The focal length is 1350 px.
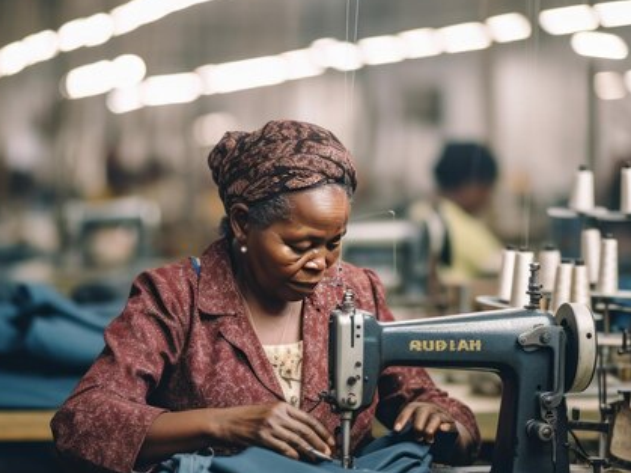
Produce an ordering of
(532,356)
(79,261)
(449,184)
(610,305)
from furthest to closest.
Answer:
(79,261) → (449,184) → (610,305) → (532,356)

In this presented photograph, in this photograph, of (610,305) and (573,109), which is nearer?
(610,305)

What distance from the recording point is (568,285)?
2.90 meters

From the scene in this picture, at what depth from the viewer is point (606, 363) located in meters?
3.29

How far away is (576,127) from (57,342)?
7588 mm

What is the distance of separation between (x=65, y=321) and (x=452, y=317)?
1.52 m

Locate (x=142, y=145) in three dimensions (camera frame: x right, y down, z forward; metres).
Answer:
(-1.25, -0.66, 9.77)

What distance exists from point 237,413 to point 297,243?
0.35 metres

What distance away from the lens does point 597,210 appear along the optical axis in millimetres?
3155

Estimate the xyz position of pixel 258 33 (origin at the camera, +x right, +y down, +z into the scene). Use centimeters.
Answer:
(-43, -151, 1010)

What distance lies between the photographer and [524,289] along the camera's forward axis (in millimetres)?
2851

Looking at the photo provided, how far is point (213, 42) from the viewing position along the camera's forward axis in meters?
9.97

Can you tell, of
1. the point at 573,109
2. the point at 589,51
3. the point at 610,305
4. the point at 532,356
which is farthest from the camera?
the point at 573,109

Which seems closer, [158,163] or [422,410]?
[422,410]

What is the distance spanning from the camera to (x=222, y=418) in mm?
2162

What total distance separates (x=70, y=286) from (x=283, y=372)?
4854 mm

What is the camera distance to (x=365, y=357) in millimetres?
2249

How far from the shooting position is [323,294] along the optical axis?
2546 mm

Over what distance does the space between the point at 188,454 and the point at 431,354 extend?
1.47 feet

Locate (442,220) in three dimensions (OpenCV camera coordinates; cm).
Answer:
(48, -6, 515)

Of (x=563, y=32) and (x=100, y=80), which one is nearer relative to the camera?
(x=563, y=32)

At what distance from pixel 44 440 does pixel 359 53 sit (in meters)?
6.66

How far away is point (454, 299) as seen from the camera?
155 inches
